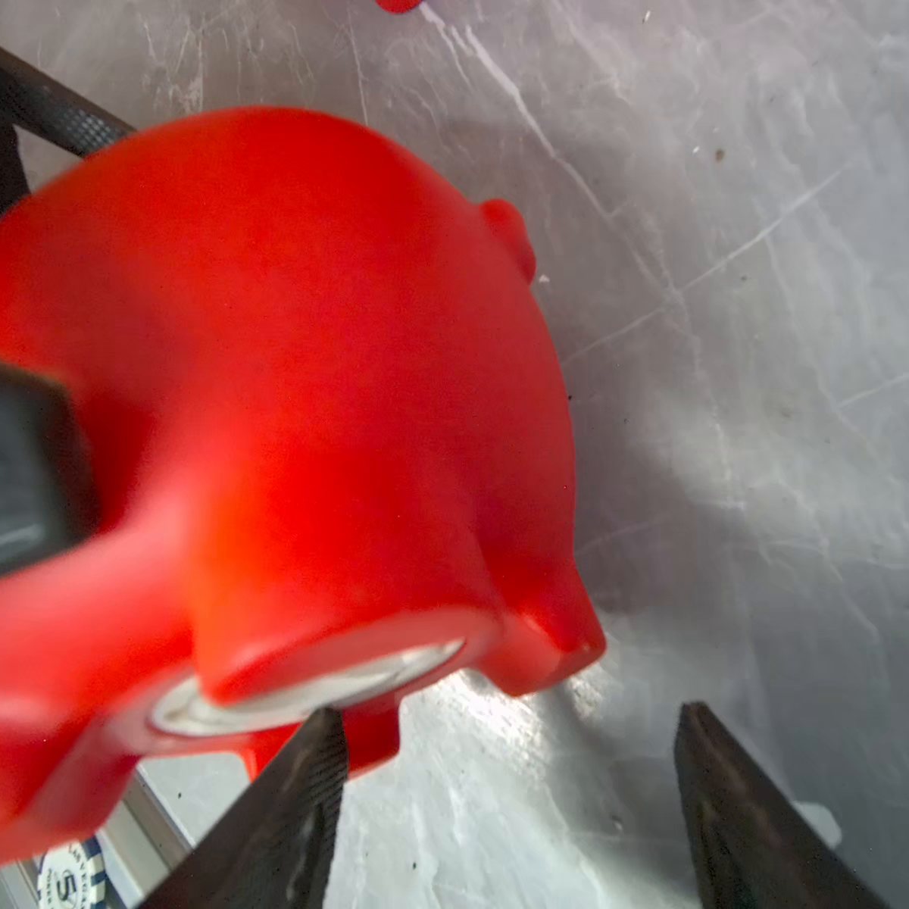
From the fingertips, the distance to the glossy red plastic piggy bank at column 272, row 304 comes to eight centimetres.
